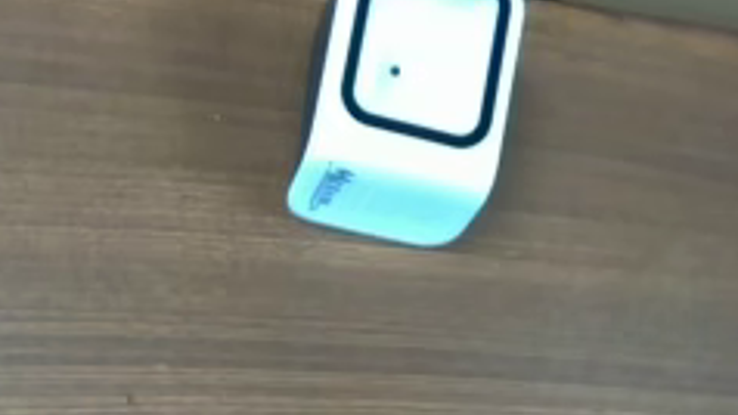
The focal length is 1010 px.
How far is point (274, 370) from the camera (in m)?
0.464
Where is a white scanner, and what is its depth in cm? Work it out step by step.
Pixel: (420, 57)
Endpoints: (317, 70), (506, 109)
Span in the image = sqrt((506 - 317)**2 + (109 - 70)**2) = 193 px
True span ~ 8.9 cm
Distance = focal length * true span / span in the image = 1010 * 8.9 / 193 = 46.6 cm
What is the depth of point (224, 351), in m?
0.461
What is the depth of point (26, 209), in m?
0.459
